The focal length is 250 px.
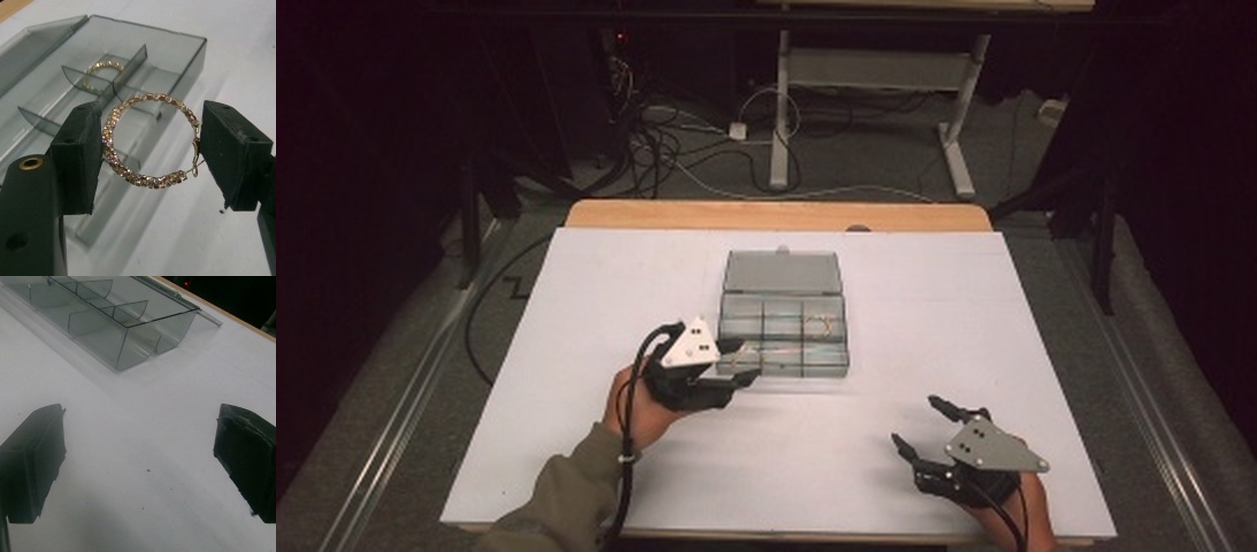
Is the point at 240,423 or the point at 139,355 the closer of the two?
the point at 240,423

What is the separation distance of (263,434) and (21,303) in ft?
0.878

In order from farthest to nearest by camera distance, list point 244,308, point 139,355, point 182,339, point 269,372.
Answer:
point 244,308
point 269,372
point 182,339
point 139,355

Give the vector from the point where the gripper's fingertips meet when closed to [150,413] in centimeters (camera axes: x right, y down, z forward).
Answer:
(0.8, -0.7, 8.1)

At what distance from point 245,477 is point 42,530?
0.297 feet

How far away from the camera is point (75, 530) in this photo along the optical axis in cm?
11.8

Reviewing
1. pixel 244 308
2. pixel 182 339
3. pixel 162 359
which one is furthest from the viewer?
pixel 244 308

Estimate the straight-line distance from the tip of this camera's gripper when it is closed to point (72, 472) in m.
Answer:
0.053

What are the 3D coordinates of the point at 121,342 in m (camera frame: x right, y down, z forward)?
(-0.013, -0.056, 0.195)

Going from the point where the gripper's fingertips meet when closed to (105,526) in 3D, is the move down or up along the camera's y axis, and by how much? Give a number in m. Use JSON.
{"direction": "down", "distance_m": 0.050}

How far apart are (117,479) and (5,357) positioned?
0.131 metres

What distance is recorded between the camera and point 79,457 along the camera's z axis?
14.7cm

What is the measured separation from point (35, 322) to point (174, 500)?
0.204 metres

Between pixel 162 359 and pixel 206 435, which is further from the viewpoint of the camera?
pixel 162 359

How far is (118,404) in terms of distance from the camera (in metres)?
0.191

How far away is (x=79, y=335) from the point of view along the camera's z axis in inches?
8.81

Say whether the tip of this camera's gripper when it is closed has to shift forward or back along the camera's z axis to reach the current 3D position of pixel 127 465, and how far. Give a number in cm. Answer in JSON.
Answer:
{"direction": "forward", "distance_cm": 4.1}

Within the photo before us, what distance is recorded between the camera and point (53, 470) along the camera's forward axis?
8.4 centimetres

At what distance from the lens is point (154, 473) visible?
15.6cm

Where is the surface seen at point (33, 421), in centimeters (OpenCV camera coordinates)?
(-3.4, 0.2, 8.0)

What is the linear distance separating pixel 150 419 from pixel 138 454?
0.037 metres

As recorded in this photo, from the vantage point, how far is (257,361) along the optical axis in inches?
12.97

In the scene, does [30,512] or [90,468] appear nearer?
[30,512]

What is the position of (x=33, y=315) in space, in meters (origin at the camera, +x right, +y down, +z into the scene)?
(-0.104, -0.099, 0.243)

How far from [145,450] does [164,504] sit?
3.7cm

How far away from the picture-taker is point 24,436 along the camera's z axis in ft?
0.232

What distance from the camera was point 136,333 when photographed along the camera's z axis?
198mm
